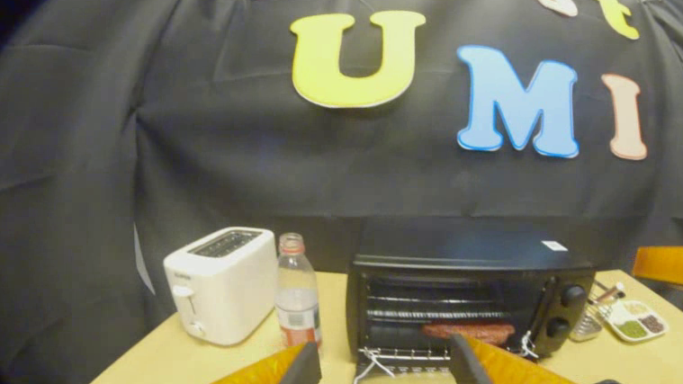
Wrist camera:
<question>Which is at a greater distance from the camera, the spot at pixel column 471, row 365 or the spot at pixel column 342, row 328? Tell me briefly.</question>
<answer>Looks like the spot at pixel column 342, row 328.</answer>
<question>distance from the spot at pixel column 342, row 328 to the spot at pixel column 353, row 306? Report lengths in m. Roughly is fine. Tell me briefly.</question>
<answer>Just about 0.16 m.</answer>
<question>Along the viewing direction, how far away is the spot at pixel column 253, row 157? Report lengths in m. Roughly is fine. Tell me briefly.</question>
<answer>0.71 m, roughly.</answer>
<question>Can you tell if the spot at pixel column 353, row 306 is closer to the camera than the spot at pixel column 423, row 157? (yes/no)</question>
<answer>yes</answer>
